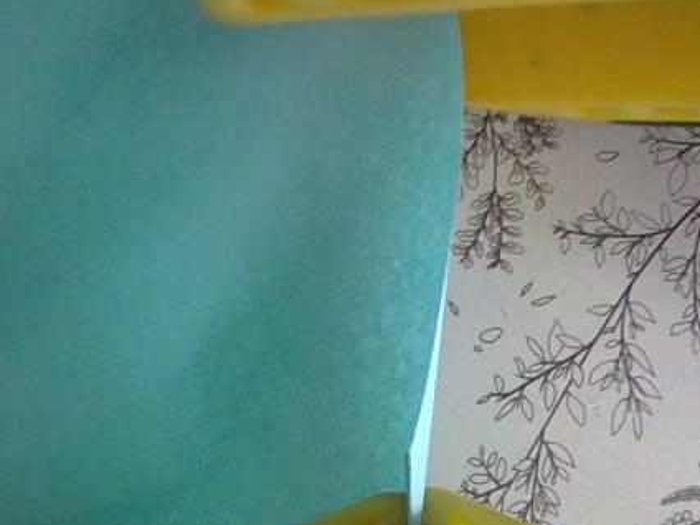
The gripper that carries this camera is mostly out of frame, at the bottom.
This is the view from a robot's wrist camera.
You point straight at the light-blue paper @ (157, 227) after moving 5.0 centimeters left and 2.7 centimeters up.
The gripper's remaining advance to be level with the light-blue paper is 5.0 centimeters.
